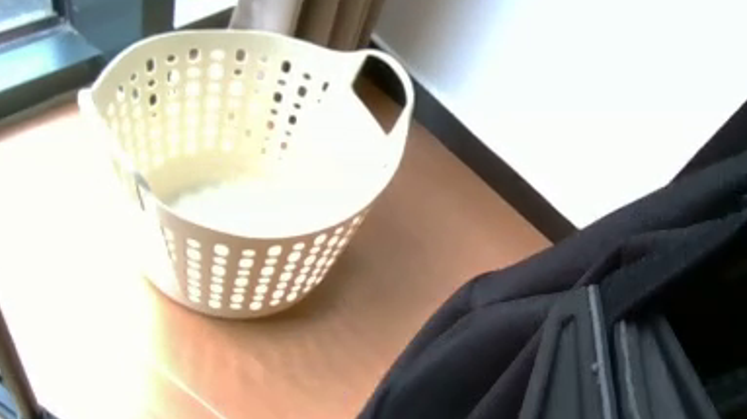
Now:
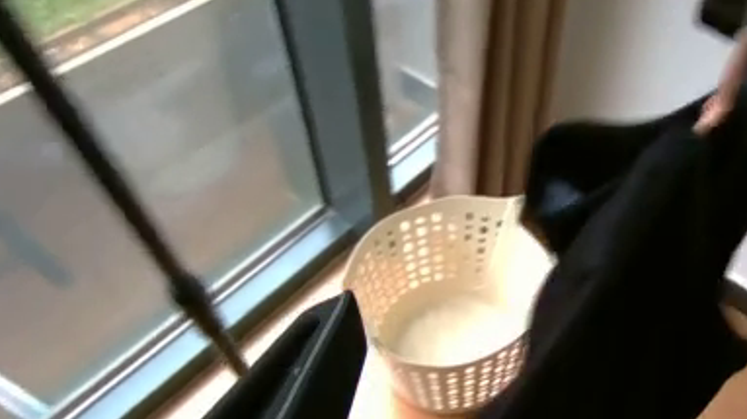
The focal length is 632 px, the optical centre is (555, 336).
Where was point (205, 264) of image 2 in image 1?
out of view
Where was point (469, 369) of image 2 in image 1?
[273, 248]
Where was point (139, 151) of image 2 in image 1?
out of view
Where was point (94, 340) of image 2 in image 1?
out of view
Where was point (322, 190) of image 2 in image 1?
out of view
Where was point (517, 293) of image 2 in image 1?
[333, 183]
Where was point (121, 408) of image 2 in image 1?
out of view
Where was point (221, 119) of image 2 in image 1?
out of view
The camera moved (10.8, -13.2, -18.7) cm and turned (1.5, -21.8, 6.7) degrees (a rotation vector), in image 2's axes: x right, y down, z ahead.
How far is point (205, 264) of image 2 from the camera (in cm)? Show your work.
Same point in image 1: out of view, so can't triangulate
Depth by eye ≈ 138.7 cm
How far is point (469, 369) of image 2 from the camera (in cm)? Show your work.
Same point in image 1: (273, 248)
Lens distortion: small
Without the rotation = (273, 248) rotated by (-1.5, 21.8, -6.7) degrees = (524, 289)
Disparity in y = 289 - 369 = -80 px
Pixels from centre = 289 - 336 = -47 px
Depth = (focal length · move down - pixels from centre · move ahead) / disparity = (632 · (-13.2) - (-47) · (-18.7)) / (-80) = (-8342.4 - 878.9) / (-80) = -9221.3 / (-80) = 115.3 cm
